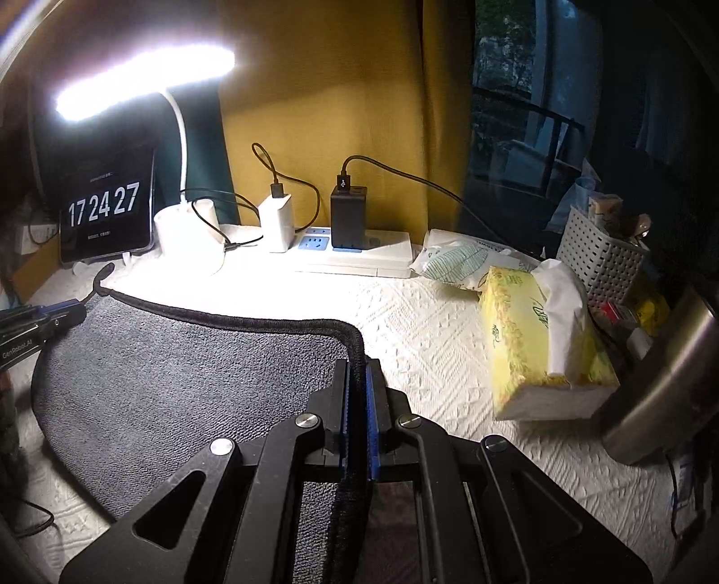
<question>Depth of the point at (308, 147) minus depth of the point at (447, 418)? [millimeters] A rough figure will do.</question>
<answer>111</answer>
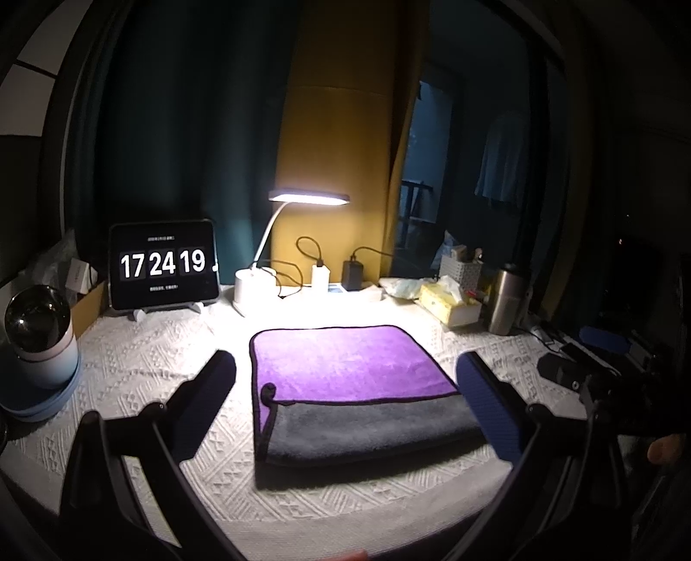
<question>Depth of the point at (438, 68) minus depth of the point at (321, 80)? [millimeters] A rough figure will do.</question>
<answer>591</answer>
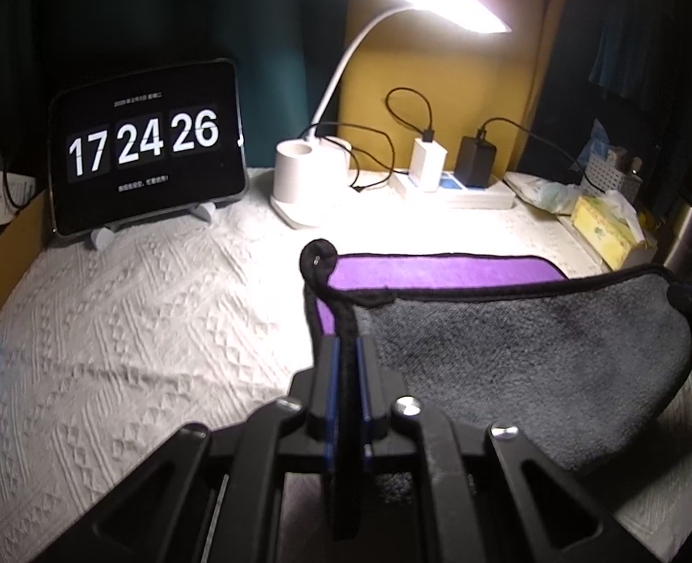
<question>Depth of the point at (170, 93) minus depth of the point at (596, 281)? [millimeters] A rough figure will do.</question>
<answer>98</answer>
